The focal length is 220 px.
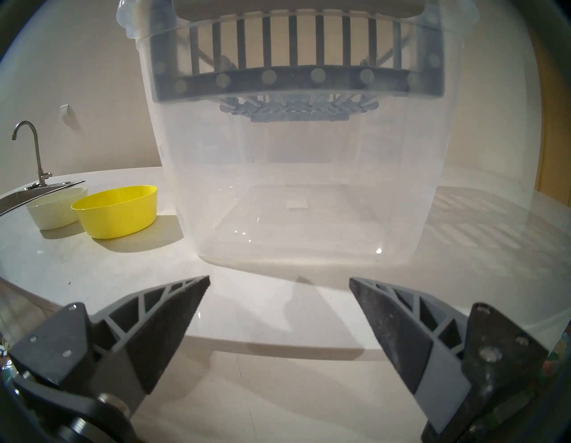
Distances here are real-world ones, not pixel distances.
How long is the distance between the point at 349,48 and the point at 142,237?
0.956 ft

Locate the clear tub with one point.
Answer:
(309,185)

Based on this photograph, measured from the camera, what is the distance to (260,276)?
0.189 meters

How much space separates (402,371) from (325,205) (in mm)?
130

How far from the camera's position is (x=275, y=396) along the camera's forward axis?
0.100m

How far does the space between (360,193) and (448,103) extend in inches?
3.64

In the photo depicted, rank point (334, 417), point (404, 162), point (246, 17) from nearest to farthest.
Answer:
point (334, 417)
point (246, 17)
point (404, 162)

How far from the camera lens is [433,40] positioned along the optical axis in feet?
0.379

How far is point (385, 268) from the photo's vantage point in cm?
19.6

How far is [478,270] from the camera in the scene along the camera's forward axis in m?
0.182

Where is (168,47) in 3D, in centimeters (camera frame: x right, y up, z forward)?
(-8.0, 12.0, 13.0)

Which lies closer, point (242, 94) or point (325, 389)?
point (325, 389)

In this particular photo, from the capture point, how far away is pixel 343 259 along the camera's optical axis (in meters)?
0.207

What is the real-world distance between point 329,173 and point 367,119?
0.046m

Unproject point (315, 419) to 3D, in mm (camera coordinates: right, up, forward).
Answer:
(16, -95, 89)

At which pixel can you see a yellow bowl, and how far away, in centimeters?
(117, 212), 24.0 centimeters

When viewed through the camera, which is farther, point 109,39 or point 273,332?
point 109,39

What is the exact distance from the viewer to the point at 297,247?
0.203 m

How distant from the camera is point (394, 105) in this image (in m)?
0.140
